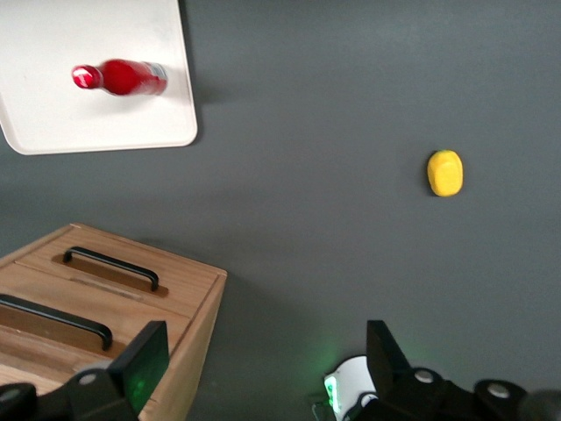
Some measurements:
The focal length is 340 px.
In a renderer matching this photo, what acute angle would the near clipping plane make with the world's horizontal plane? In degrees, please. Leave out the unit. 21
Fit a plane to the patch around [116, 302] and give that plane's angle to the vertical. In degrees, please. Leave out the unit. 0
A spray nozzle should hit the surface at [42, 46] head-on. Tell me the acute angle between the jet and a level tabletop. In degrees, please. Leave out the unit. 90
